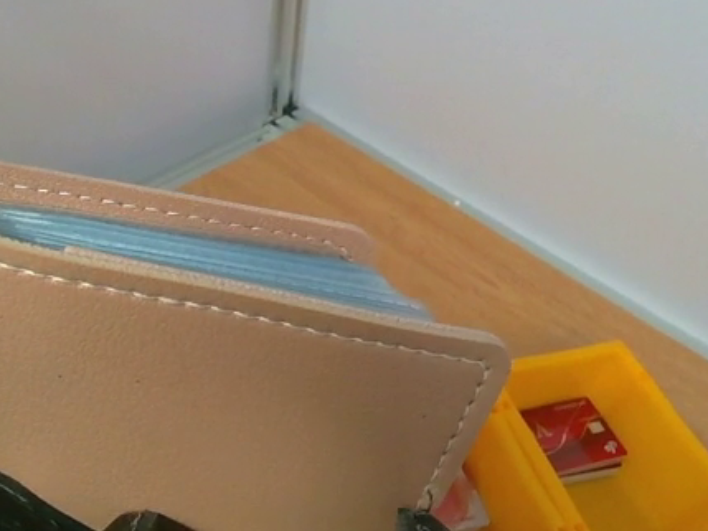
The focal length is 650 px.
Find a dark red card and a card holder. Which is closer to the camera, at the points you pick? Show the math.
Dark red card: pixel (576, 437), depth ≈ 47.2 cm
Card holder: pixel (294, 406), depth ≈ 8.3 cm
Comparison: 8.3 < 47.2
Closer: card holder
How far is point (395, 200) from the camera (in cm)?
69.1
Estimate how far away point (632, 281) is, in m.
0.62
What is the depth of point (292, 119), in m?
0.81
